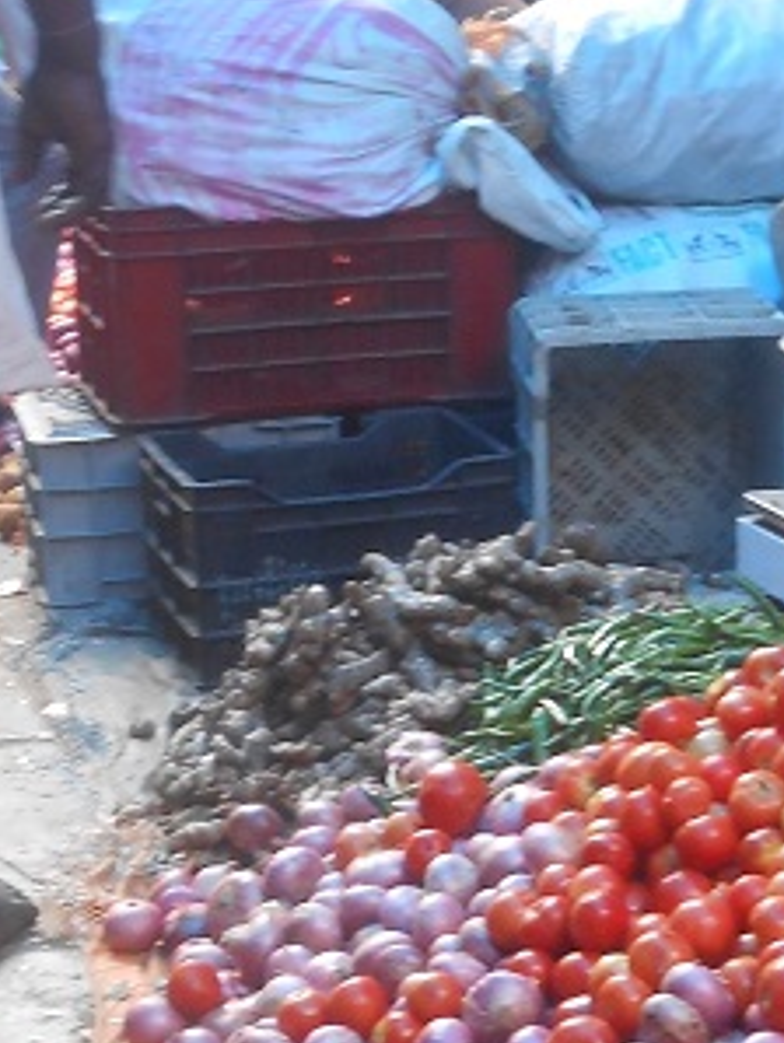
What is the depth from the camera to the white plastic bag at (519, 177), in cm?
533.6
